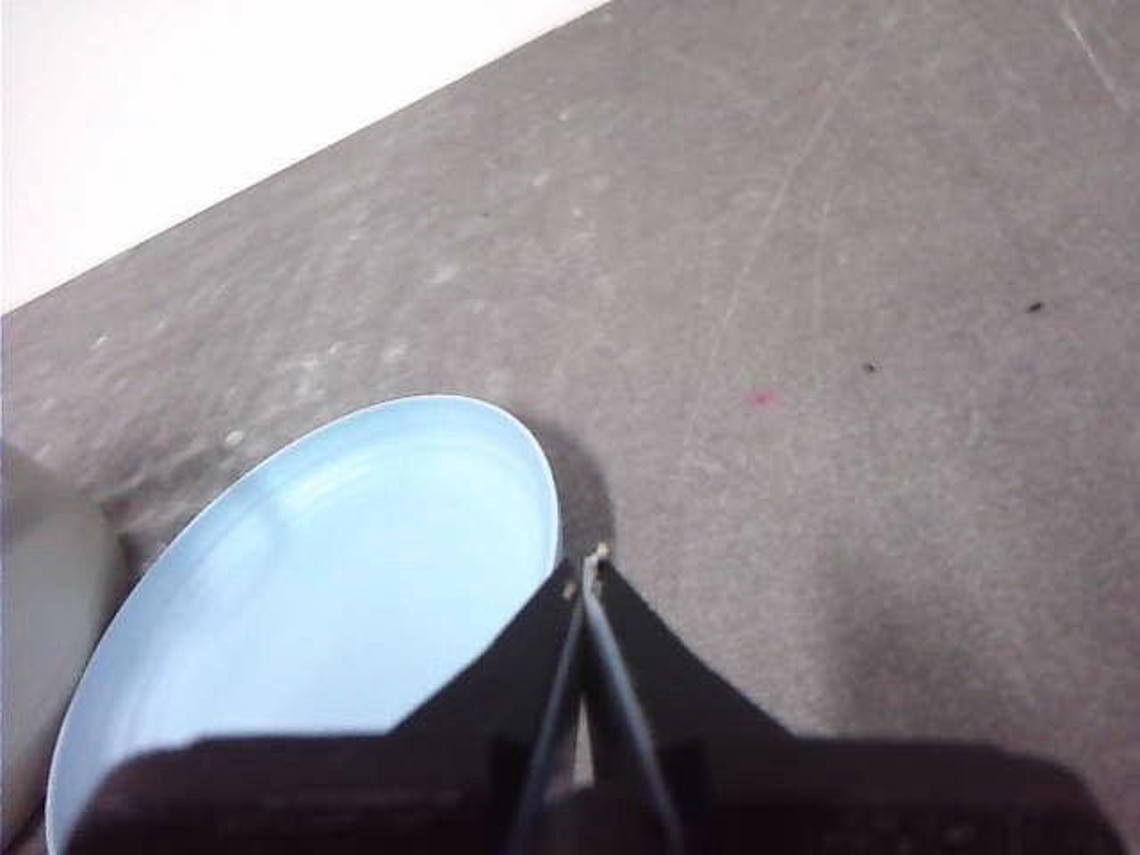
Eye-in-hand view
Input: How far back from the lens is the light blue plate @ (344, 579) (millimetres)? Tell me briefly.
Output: About 312 mm from the camera.
